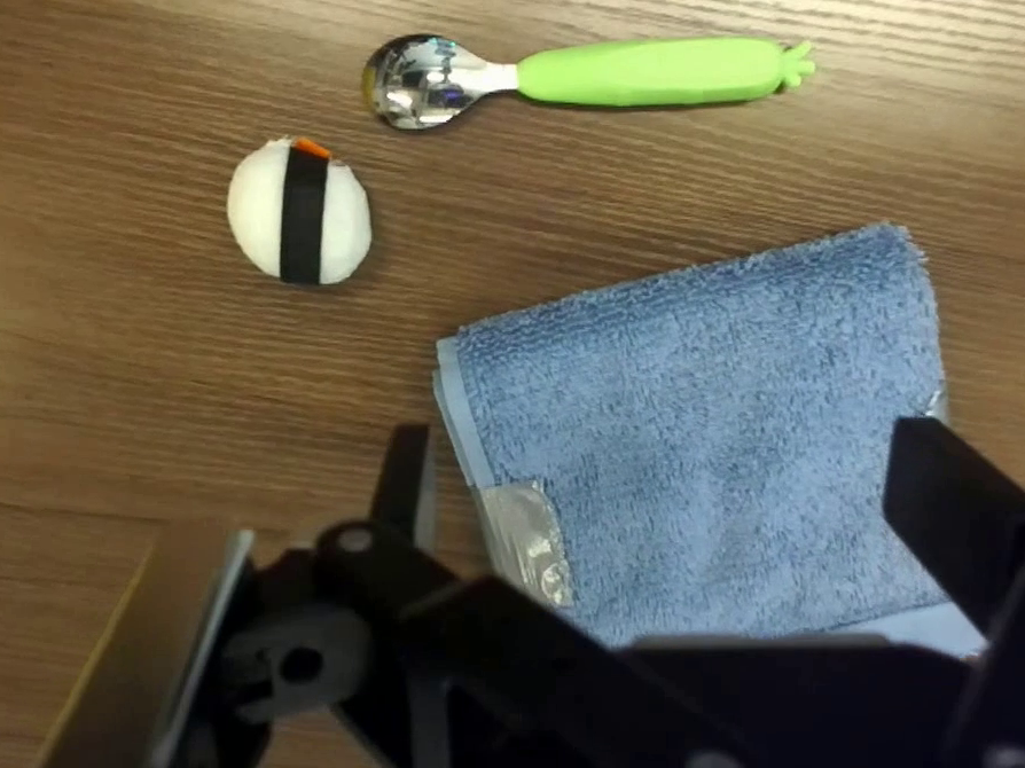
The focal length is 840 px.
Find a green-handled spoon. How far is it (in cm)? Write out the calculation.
Pixel: (424, 81)
Edge pixels: (364, 81), (800, 81)
Apparent size = 800 - 364 = 436 px
Real size ≈ 15.2 cm
Depth = focal length × real size / apparent size = 840 × 15.2 / 436 = 29.3 cm
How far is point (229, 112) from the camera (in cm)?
30.0
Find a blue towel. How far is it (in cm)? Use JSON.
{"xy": [689, 393], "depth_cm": 30.1}
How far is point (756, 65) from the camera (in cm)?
28.5
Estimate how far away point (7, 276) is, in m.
0.312
